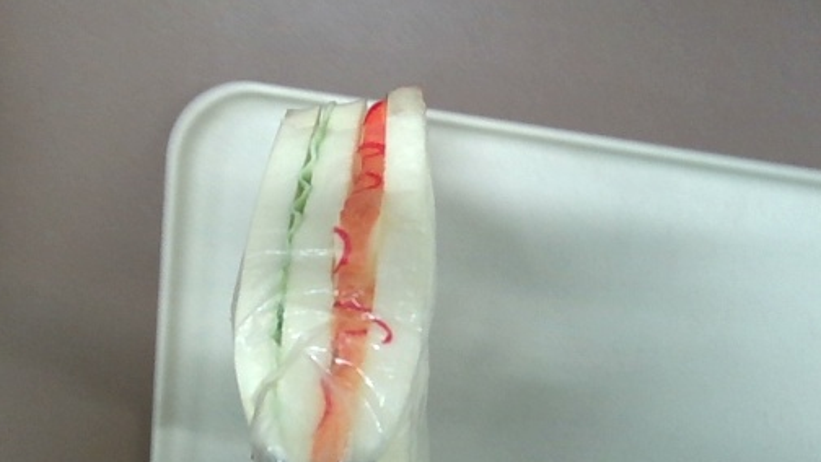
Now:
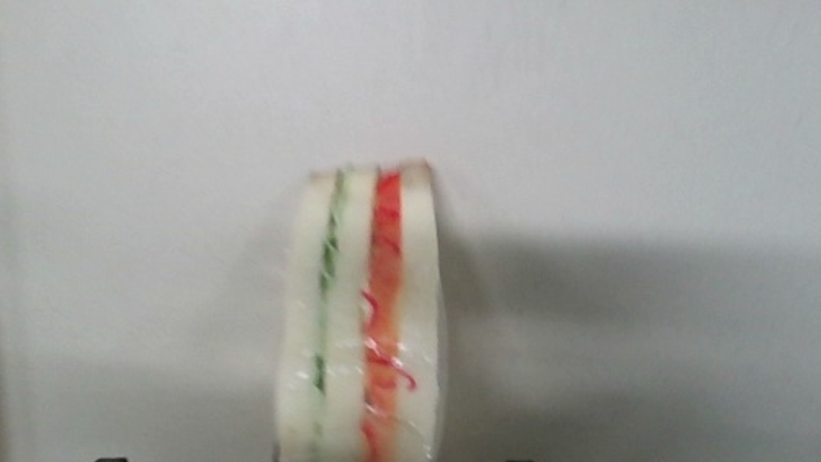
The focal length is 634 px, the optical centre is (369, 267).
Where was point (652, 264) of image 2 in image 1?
[772, 439]
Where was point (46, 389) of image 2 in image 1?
out of view
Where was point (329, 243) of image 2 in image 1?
moved
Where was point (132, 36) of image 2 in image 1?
hidden
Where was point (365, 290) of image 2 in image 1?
moved
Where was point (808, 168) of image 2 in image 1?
out of view
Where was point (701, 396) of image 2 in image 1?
out of view
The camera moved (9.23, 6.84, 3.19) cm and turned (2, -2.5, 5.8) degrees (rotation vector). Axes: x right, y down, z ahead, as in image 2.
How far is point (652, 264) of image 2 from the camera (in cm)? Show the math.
In image 1: (772, 439)
Lens distortion: small
Corrected for the turn = (772, 439) rotated by (-2, 2.5, -5.8) degrees = (833, 424)
Shift in x = 833 - 652 = 181 px
Pixels from centre = 833 - 369 = 464 px
Depth = (focal length · move right - pixels from centre · move ahead) / shift = (634 · 9.23 - 464 · 3.19) / 181 = (5851.82 - 1480.16) / 181 = 4371.66 / 181 = 24.2 cm
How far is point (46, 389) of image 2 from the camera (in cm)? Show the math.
In image 1: out of view, so can't triangulate
Depth by eye ≈ 27.5 cm
